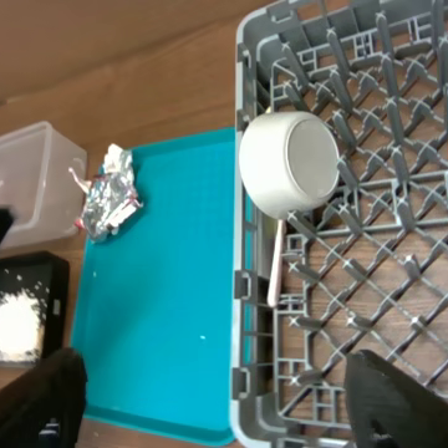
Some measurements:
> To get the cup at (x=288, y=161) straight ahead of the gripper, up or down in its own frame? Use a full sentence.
In the end effector's frame, pointing straight at the cup at (x=288, y=161) requires the gripper to move down.
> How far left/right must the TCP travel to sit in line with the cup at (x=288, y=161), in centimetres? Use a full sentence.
The off-center distance of the cup at (x=288, y=161) from the gripper centerline is 7.2 cm to the right.
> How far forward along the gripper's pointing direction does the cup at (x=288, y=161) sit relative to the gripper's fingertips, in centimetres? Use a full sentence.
Along where the gripper points, the separation between its tips and the cup at (x=288, y=161) is 32.3 cm.
